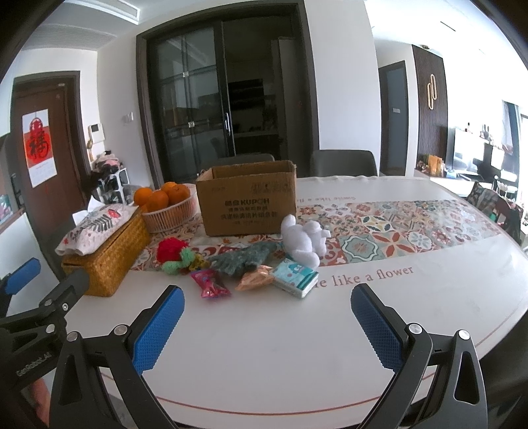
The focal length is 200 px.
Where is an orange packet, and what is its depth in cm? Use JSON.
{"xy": [256, 280], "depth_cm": 32.7}
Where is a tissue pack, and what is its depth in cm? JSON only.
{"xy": [295, 277], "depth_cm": 32.9}
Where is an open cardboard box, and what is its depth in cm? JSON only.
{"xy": [249, 204], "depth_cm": 46.2}
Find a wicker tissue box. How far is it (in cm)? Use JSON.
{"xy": [105, 254], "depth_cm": 33.3}
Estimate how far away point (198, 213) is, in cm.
66.2
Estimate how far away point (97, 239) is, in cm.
32.6
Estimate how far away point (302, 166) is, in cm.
188.4
